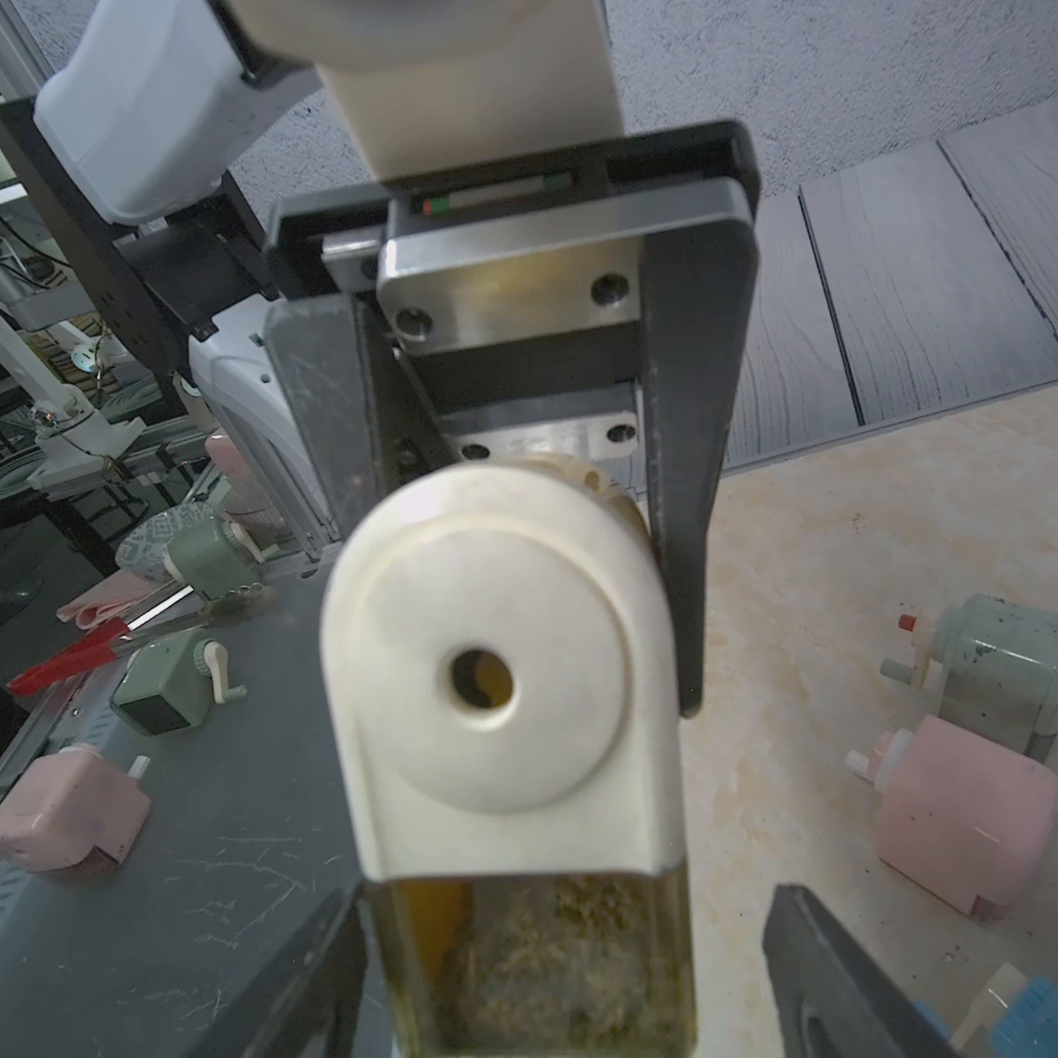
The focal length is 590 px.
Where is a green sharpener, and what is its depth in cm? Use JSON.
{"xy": [175, 685], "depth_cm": 52.0}
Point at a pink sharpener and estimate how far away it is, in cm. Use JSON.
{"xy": [69, 817], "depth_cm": 42.4}
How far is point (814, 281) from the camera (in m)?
0.594
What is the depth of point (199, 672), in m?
0.548
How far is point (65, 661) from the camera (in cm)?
63.1
